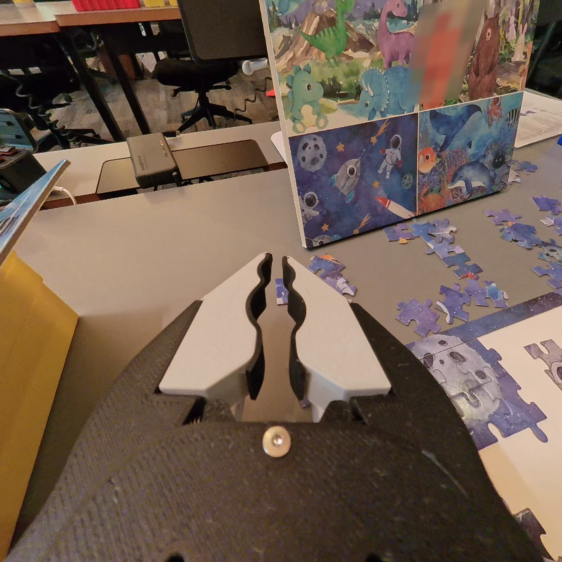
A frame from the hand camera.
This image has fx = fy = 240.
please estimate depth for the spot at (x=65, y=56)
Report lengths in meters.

Roughly 1.303 m.

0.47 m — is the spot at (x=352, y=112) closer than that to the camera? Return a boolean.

True

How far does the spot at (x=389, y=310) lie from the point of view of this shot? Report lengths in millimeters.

222 mm or so.

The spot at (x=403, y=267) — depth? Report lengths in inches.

10.0 in or so.

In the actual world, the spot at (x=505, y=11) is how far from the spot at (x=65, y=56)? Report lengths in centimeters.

Looks like 201.6 cm.

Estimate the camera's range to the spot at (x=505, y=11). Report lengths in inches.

Somewhere near 9.6 in.

